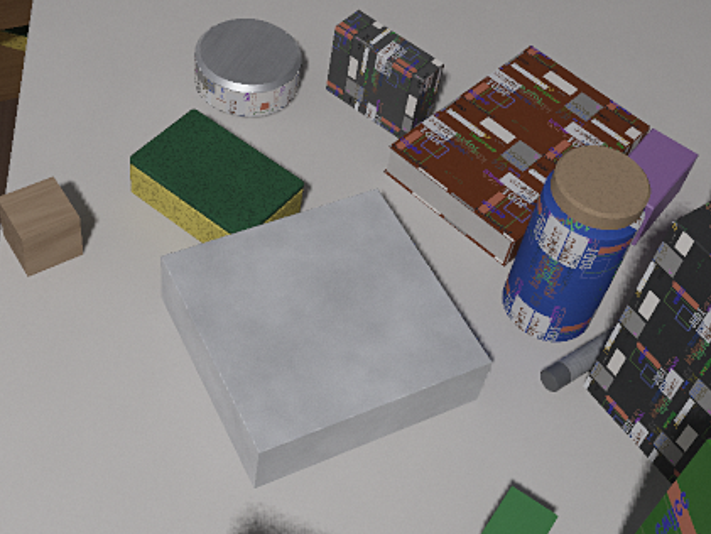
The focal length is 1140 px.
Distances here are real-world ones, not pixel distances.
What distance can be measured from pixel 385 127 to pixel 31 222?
296 millimetres

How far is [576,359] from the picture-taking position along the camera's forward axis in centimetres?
78.0

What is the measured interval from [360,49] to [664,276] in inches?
12.51

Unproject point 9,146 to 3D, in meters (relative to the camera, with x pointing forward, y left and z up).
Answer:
(1.734, 0.533, 0.186)

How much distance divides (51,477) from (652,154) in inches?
19.43

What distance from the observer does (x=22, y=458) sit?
70.1 centimetres

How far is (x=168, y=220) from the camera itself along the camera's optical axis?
0.83m

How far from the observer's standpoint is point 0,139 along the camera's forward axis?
1.74 metres

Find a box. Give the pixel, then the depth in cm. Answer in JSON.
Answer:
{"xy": [382, 75], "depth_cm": 87.3}

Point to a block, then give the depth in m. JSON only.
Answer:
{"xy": [515, 533], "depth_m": 0.683}

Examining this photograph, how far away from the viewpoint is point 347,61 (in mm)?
891

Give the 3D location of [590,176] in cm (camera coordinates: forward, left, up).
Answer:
(71.3, -14.6, 5.6)

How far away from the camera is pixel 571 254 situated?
0.72 m

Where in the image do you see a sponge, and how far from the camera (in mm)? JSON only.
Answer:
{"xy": [211, 179], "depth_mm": 805}

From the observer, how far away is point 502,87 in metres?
0.92

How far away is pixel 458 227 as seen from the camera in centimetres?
85.8
